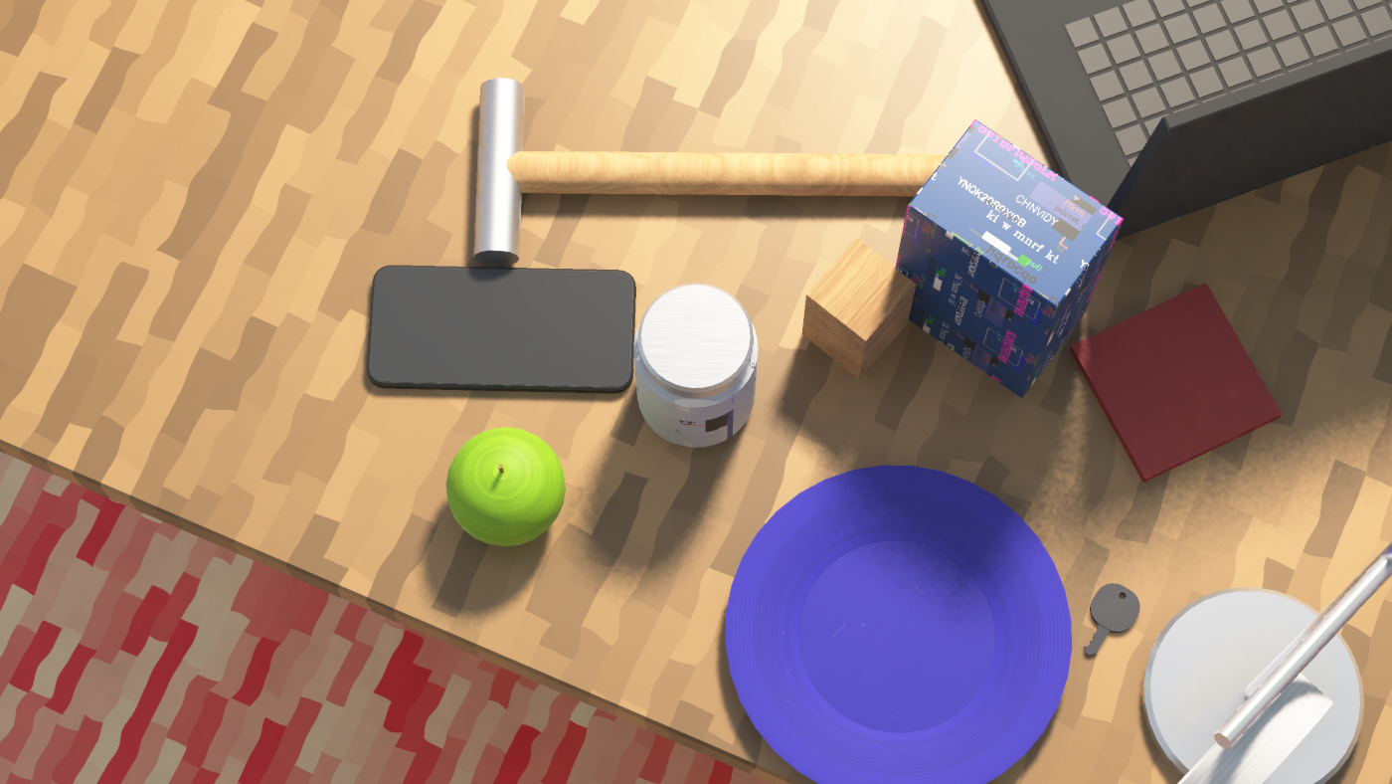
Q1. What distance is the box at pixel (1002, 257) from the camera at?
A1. It's 4.5 feet away.

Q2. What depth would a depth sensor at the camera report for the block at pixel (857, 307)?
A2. 4.8 feet from the camera.

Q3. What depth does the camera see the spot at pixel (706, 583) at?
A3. Looks like 4.8 feet.

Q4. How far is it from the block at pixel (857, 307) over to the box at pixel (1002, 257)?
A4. Estimated: 0.4 feet.

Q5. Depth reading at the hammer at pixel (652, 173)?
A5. 5.0 feet or so.

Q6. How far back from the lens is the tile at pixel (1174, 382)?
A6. The tile at pixel (1174, 382) sits about 4.9 feet away.

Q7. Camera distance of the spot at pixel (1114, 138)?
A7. That's 5.1 feet.

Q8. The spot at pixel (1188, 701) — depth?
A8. The depth is 4.7 feet.

